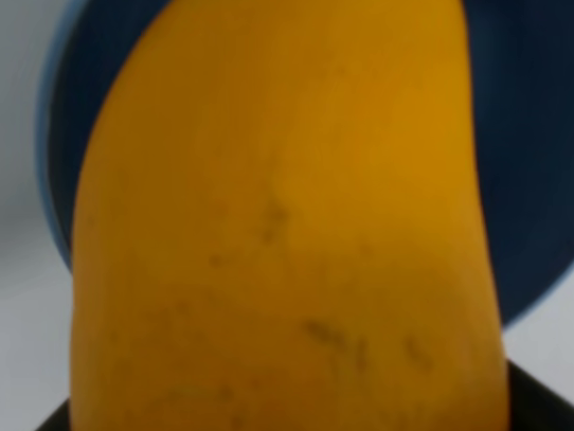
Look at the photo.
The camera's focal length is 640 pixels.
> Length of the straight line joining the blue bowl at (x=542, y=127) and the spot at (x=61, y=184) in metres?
0.104
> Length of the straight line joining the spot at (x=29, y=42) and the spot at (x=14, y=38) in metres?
0.003
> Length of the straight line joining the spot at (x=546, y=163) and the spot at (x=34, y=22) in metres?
0.117
